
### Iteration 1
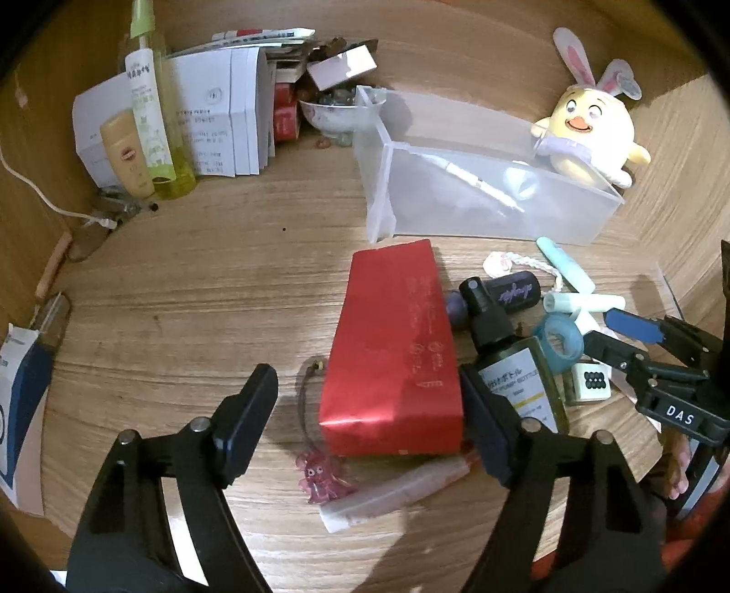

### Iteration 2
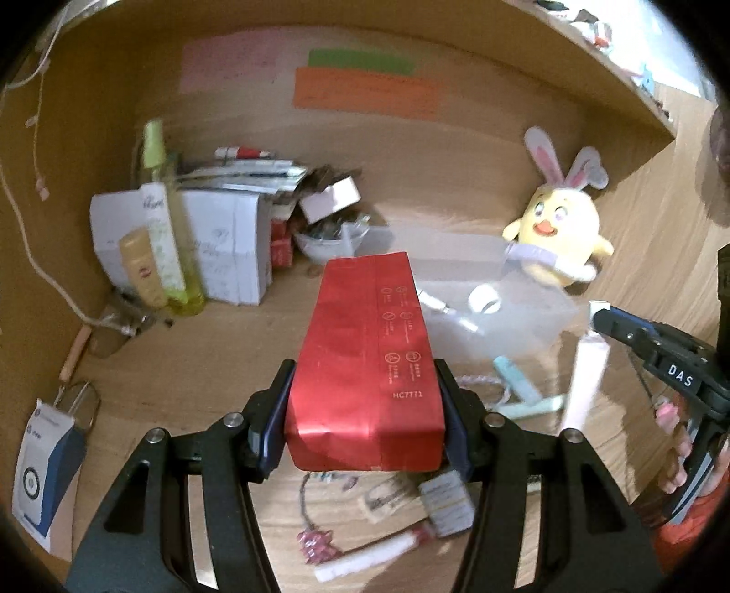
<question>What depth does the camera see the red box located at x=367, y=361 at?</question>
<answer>4.2 inches</answer>
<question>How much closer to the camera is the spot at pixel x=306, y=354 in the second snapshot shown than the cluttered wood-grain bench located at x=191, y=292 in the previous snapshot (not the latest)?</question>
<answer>2.1 inches</answer>
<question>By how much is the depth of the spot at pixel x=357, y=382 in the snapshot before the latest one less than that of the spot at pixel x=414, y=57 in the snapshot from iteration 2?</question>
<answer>7.2 inches</answer>
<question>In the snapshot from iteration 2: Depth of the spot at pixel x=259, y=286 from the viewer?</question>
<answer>11.8 inches</answer>
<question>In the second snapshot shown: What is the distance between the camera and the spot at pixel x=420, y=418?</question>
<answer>3.2 inches</answer>
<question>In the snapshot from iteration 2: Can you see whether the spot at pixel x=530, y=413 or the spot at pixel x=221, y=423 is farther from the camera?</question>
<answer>the spot at pixel x=530, y=413</answer>
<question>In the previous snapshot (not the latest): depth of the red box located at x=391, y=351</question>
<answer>4.5 inches</answer>
